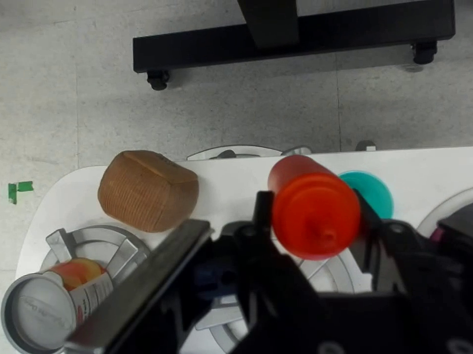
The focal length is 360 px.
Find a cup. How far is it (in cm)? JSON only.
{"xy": [376, 193], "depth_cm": 25.1}
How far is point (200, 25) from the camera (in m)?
0.83
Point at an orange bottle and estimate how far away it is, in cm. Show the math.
Position in the image: (316, 231)
Endpoints: (272, 210), (358, 202)
Apparent size = √((358 − 272)² + (210 − 202)²) = 86 px
Actual size ≈ 3.4 cm
Distance from the camera = focal length × actual size ÷ apparent size = 360 × 3.4 ÷ 86 = 14.2 cm
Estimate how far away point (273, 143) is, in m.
0.79
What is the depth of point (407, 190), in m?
0.30
